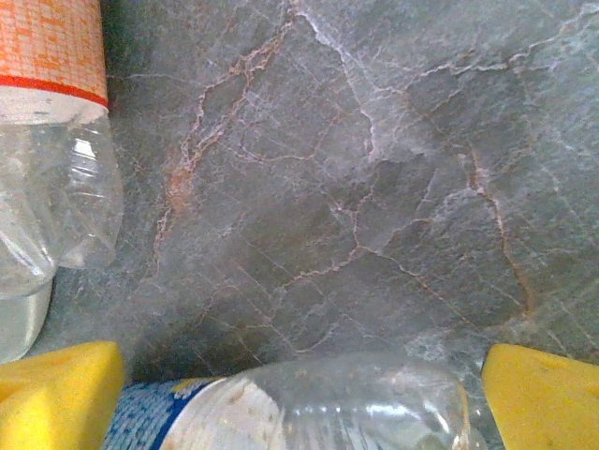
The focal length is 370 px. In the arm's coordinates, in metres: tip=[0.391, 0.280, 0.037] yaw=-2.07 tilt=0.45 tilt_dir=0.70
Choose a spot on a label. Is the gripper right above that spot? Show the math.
Label: at (51, 37)
Spot straight below the gripper: (327, 326)
Error right in the picture ~ -0.054 m
Error up in the picture ~ 0.076 m
Picture right, in the arm's axes = (cos(yaw), sin(yaw)) = (cos(-2.07), sin(-2.07)) = (-0.479, -0.878)
Picture up, in the arm's axes = (-sin(yaw), cos(yaw)) = (0.878, -0.479)
Move = error right * picture right + error up * picture up = -0.054 * (-0.479, -0.878) + 0.076 * (0.878, -0.479) = (0.093, 0.011) m
Target = tip + move = (0.391, 0.280) + (0.093, 0.011) = (0.484, 0.291) m
Distance to move = sqrt(0.093**2 + 0.011**2) = 0.094 m
Lined up (within 0.02 m)? 0.094 >= 0.02, so no
